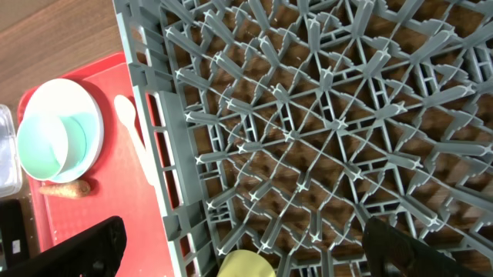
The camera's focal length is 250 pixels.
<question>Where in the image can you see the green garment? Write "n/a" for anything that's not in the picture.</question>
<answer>n/a</answer>
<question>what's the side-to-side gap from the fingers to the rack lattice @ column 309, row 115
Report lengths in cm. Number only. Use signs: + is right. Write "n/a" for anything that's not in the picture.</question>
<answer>8.3</answer>
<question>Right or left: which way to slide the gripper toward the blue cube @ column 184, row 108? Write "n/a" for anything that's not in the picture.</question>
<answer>n/a</answer>
